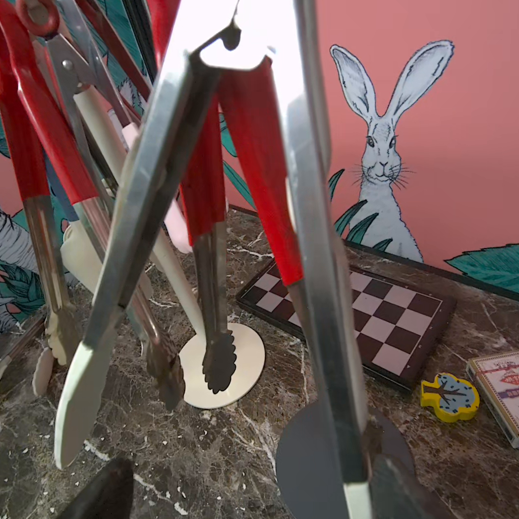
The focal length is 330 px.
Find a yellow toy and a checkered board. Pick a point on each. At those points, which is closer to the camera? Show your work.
Yellow toy: at (452, 396), depth ≈ 36.2 cm
Checkered board: at (400, 316), depth ≈ 43.4 cm
Depths: 36.2 < 43.4
Closer to the camera: yellow toy
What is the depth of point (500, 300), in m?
0.448
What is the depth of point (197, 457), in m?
0.398
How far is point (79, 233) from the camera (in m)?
0.303
